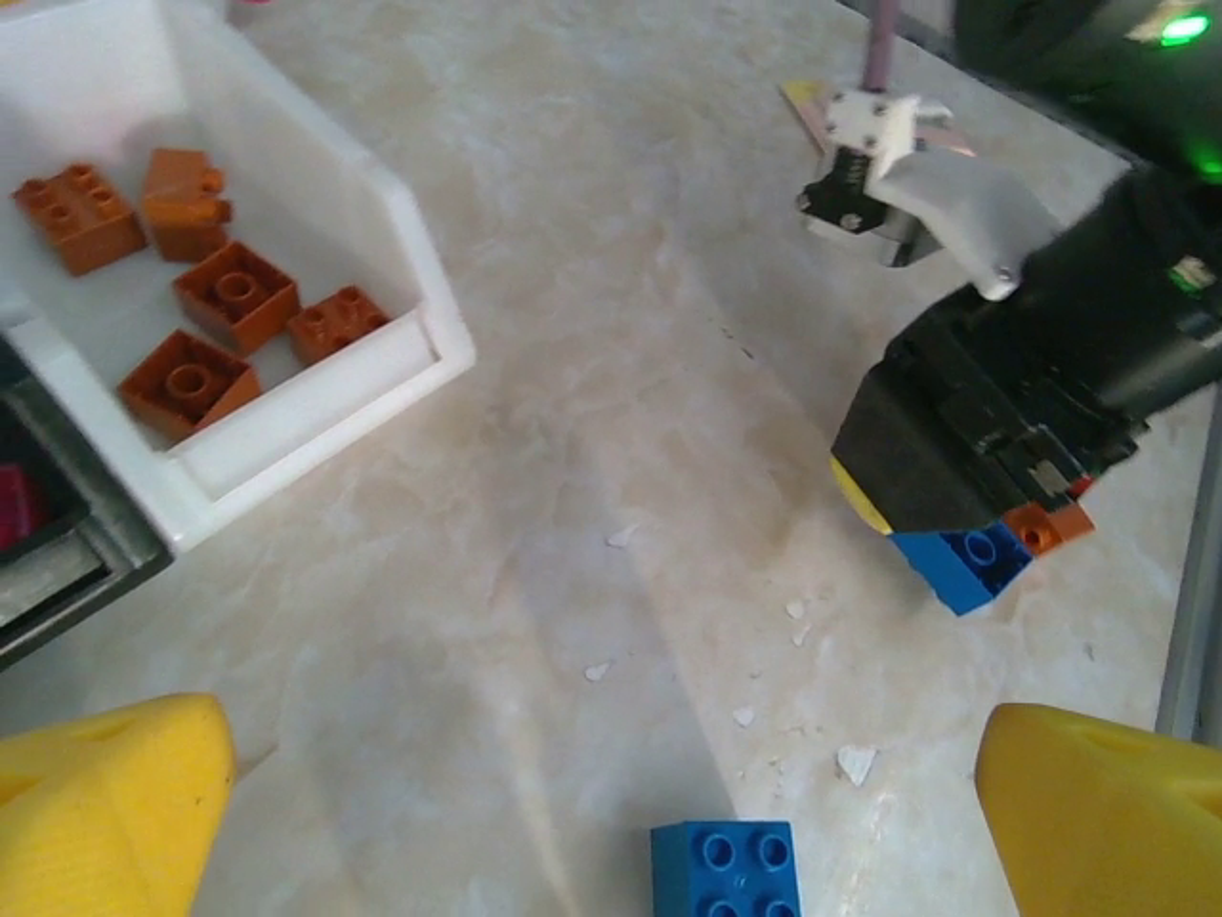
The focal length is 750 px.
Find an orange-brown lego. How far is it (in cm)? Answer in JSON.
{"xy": [79, 211], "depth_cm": 28.5}
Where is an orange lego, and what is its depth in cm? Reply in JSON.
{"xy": [346, 316], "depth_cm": 28.7}
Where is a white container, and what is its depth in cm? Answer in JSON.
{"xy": [107, 81], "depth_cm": 28.2}
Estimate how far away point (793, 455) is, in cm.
32.4
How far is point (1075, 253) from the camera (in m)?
0.195
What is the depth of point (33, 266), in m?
0.290
